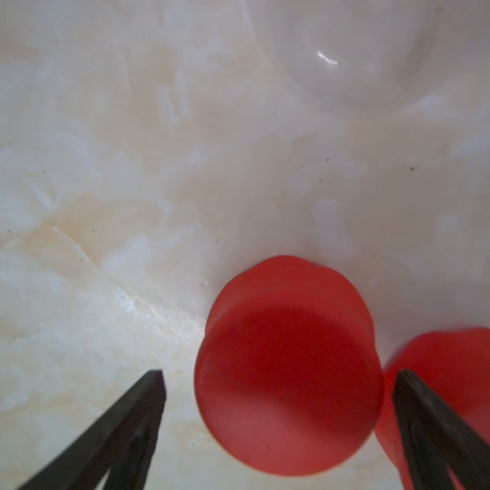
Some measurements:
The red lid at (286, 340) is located 2.3 cm from the end effector's fingertips.
